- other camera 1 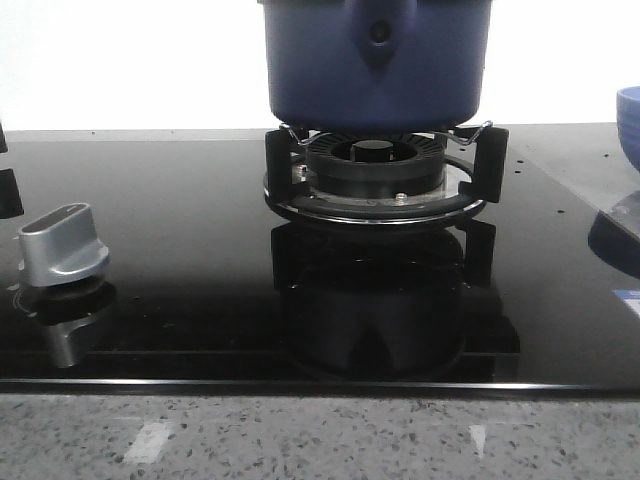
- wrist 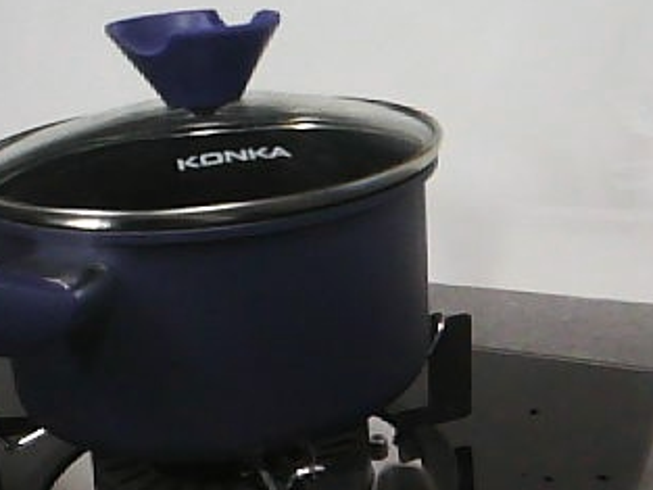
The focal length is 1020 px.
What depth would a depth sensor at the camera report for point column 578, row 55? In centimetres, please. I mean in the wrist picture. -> 58.2 cm
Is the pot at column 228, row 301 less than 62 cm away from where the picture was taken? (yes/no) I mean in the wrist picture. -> yes
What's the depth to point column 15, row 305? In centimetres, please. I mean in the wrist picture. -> 28.9 cm
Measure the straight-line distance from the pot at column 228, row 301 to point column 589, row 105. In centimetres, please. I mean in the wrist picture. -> 34.4 cm
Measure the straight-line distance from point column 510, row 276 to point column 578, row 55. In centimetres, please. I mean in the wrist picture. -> 14.4 cm
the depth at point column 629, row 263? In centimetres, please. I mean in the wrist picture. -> 60.9 cm
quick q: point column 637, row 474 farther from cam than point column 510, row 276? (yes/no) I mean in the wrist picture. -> no
